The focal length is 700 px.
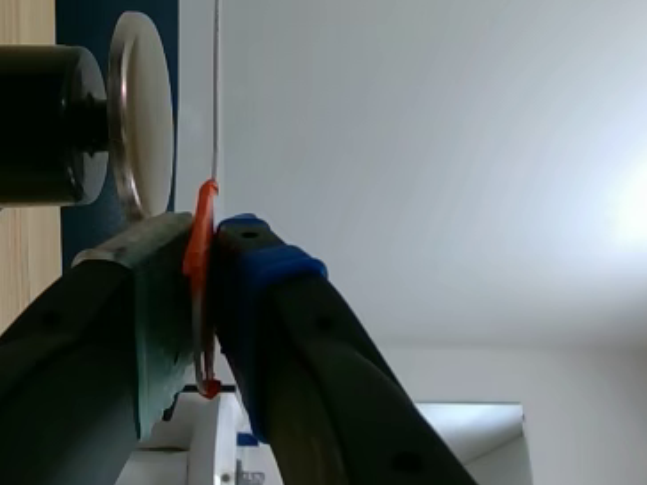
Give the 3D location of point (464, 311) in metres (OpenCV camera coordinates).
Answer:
(0.472, 0.232, 2.389)

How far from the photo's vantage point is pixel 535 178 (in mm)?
1688

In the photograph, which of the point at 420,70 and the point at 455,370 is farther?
the point at 455,370

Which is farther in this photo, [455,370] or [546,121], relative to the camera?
[455,370]

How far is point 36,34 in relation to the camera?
0.47m

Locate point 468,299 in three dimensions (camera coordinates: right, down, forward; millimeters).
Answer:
(466, 183, 2299)

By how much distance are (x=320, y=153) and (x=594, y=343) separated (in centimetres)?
155.7

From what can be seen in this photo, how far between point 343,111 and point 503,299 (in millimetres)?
1088

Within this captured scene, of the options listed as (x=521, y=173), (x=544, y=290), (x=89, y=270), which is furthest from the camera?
(x=544, y=290)

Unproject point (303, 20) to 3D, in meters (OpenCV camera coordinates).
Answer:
(-0.038, -0.402, 1.243)

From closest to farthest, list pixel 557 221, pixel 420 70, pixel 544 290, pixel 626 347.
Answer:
pixel 420 70
pixel 557 221
pixel 544 290
pixel 626 347

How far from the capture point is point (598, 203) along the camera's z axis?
1784 millimetres

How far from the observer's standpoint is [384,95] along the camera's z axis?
142.3 centimetres

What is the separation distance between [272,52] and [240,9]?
120 mm

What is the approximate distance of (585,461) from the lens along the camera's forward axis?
8.401ft

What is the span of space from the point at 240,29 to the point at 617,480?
2.13 metres

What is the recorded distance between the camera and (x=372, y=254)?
2035mm

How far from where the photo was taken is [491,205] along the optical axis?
1.79m

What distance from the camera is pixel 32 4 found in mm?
462

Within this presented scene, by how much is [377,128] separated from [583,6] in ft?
1.56

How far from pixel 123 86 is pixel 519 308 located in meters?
2.34

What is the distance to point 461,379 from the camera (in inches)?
105.73

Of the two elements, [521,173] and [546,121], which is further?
[521,173]
